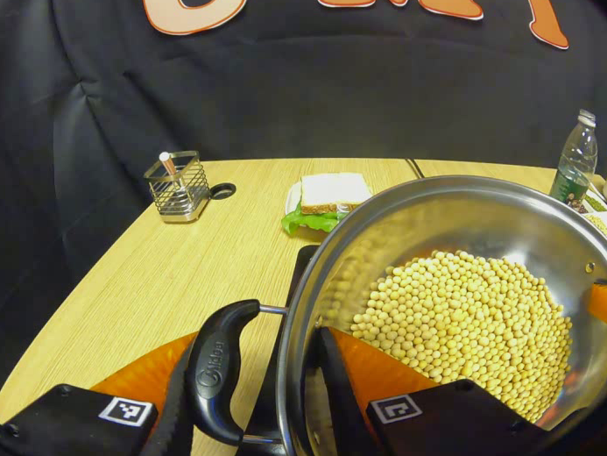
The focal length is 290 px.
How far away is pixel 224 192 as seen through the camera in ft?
1.863

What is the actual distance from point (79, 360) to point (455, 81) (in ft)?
2.834

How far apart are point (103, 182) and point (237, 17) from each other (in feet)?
2.146

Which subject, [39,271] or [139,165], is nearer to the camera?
[39,271]

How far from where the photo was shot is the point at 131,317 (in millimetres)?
320

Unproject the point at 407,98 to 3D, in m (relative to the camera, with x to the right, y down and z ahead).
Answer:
(0.234, -0.302, 0.510)

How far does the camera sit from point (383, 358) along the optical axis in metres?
0.105

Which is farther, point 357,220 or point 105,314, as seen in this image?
point 105,314

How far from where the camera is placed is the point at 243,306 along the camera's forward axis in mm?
137

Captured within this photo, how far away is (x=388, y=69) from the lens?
46.6 cm

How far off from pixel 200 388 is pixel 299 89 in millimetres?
598

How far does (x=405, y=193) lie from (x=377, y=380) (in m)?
0.141

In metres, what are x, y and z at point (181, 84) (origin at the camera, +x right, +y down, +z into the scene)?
(-0.272, -0.379, 0.526)

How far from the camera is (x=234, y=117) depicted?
1.955 ft

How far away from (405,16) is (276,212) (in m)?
0.516

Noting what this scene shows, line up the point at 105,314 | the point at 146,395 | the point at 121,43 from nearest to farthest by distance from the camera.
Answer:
the point at 146,395 < the point at 105,314 < the point at 121,43

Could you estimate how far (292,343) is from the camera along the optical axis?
0.109 metres

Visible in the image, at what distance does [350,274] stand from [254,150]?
569 mm

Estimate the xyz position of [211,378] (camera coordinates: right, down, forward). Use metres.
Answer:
(-0.032, 0.066, 0.088)

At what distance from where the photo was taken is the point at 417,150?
60.9 centimetres

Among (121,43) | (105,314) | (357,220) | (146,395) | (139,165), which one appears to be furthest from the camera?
(139,165)

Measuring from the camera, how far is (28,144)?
1.392ft

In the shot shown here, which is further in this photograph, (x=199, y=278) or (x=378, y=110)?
(x=378, y=110)
